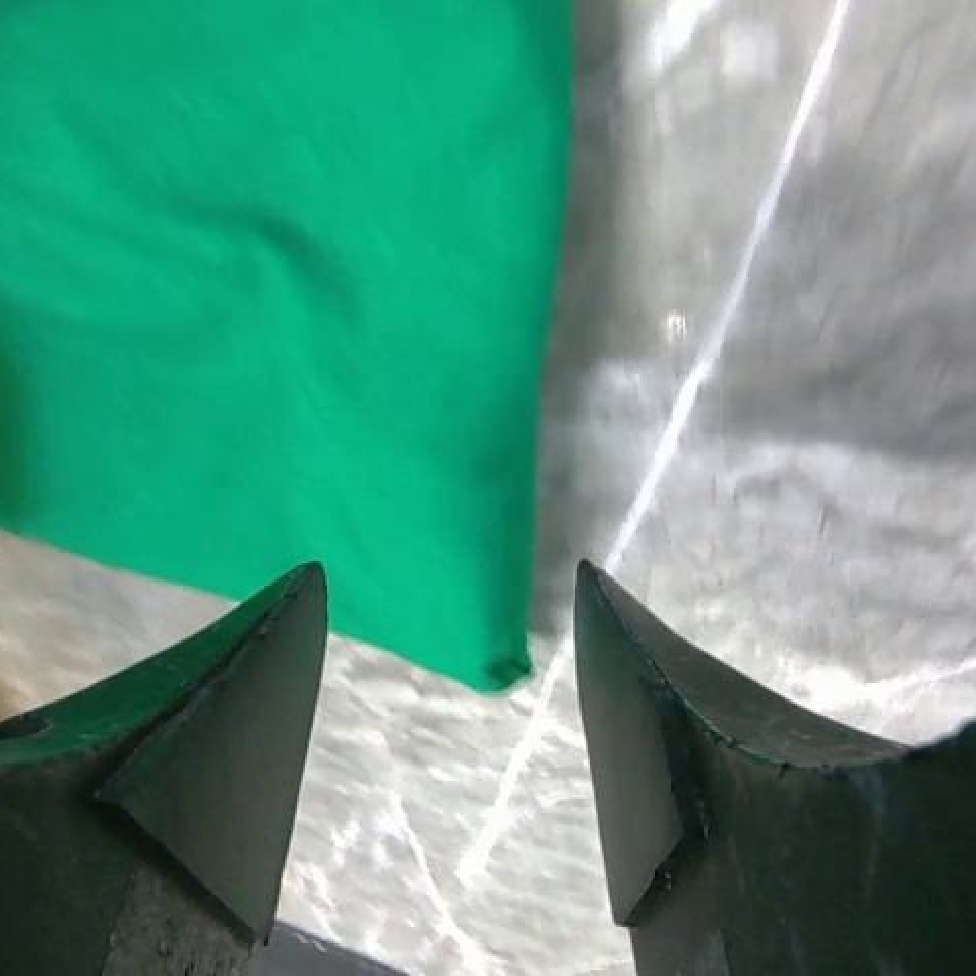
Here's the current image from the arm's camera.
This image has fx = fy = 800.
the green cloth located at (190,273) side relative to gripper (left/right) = left
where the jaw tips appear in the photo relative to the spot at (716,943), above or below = above
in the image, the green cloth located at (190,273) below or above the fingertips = above
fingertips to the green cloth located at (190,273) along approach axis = 8 centimetres
